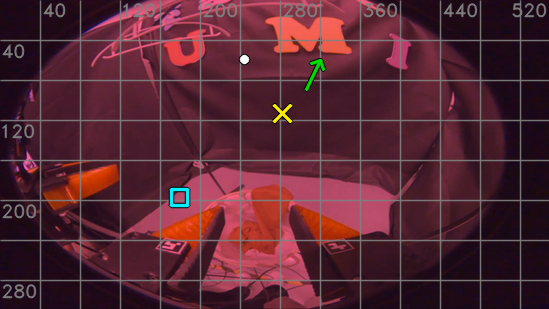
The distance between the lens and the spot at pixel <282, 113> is 871mm.
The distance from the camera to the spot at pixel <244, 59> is 621mm.
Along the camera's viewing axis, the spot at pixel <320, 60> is 534mm out.
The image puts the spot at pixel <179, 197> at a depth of 1170mm.
